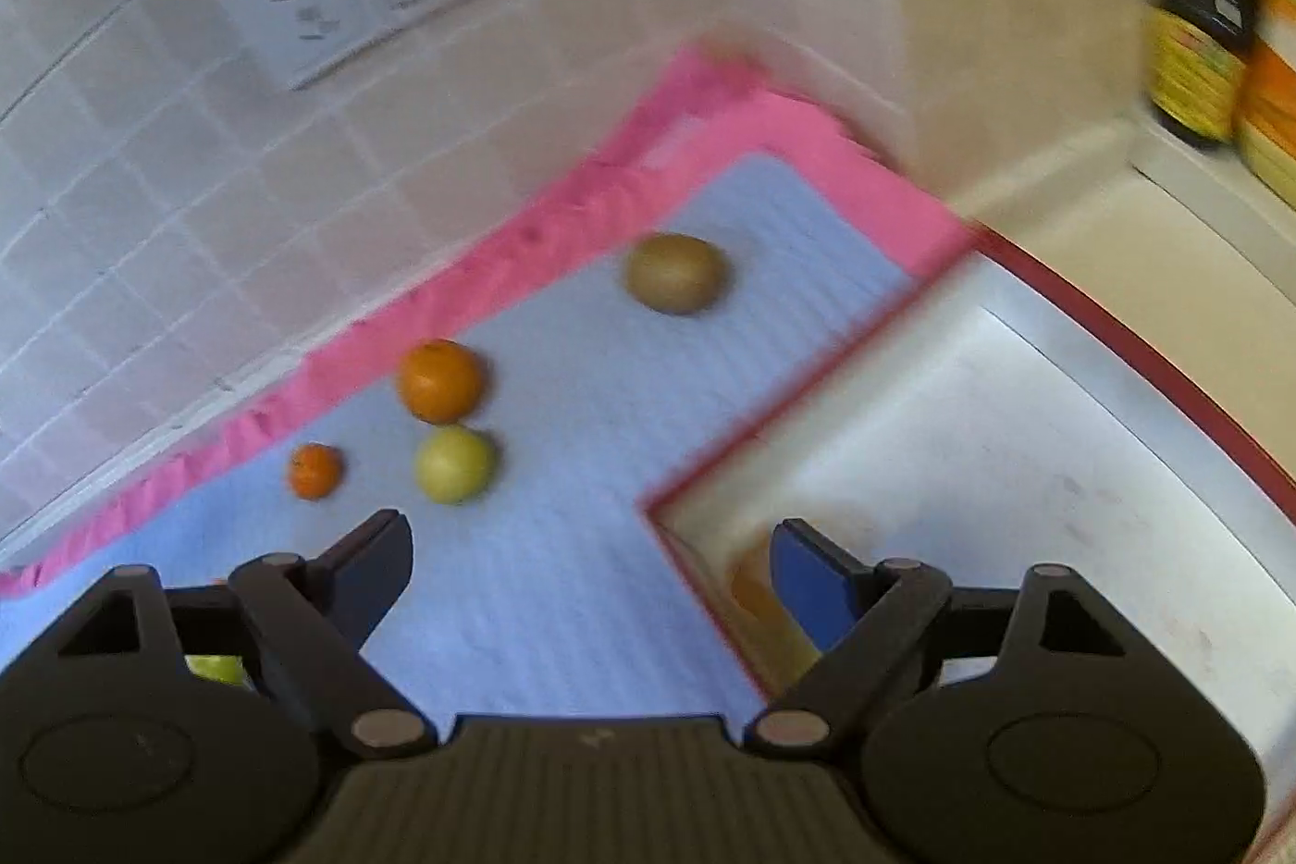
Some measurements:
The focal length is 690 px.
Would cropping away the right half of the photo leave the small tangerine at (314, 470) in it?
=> yes
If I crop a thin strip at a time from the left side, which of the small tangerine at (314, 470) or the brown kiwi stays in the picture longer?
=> the brown kiwi
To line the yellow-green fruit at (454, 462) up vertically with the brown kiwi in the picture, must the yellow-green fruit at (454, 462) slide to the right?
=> yes
